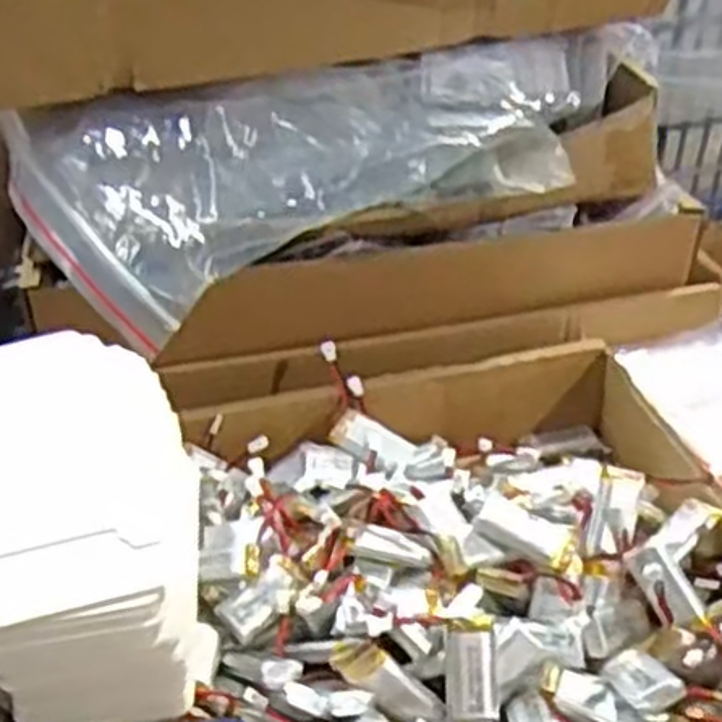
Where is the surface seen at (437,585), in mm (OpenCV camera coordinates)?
(33, 98, 453)

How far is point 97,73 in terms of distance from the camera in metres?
0.559

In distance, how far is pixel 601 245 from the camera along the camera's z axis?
624 mm

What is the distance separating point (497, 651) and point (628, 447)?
0.182 meters

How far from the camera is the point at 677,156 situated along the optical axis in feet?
4.776

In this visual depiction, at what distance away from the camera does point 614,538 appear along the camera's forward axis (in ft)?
1.544

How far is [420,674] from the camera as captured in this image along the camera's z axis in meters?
0.420

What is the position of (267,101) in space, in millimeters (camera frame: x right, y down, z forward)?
(-51, -132, 569)

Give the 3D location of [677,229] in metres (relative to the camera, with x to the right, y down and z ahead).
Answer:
(0.175, -0.070, 0.629)

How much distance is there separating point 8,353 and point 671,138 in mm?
1152

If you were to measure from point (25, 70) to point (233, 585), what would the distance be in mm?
285

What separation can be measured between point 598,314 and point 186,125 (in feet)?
0.842

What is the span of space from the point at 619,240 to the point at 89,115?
298 mm

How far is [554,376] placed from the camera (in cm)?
58.8

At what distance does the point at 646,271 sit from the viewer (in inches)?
24.84

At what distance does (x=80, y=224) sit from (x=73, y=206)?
14mm

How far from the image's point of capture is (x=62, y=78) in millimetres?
554

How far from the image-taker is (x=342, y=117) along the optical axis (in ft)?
1.839
